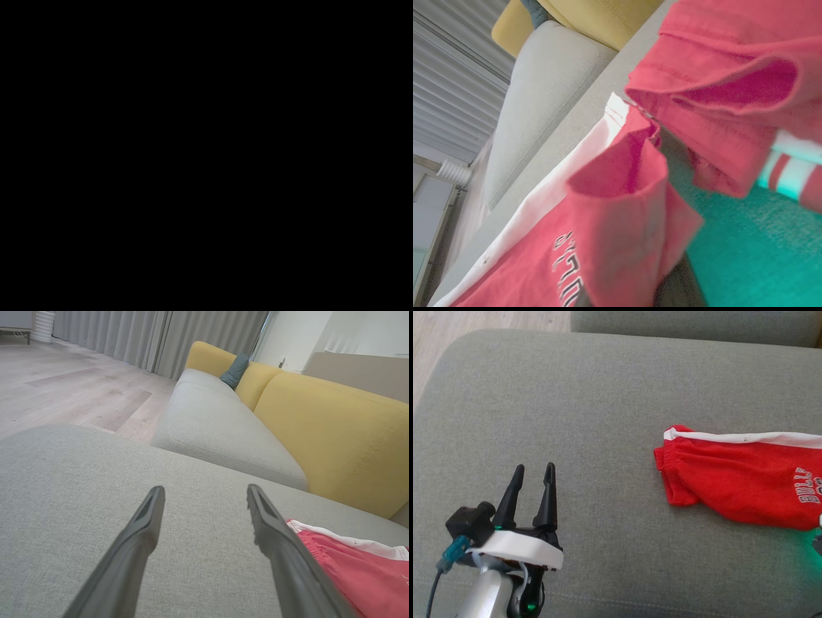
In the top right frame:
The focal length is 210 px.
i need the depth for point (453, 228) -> 2.48 m
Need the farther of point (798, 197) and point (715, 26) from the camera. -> Point (715, 26)
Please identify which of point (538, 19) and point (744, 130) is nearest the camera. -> Point (744, 130)
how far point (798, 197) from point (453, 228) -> 3.21 m
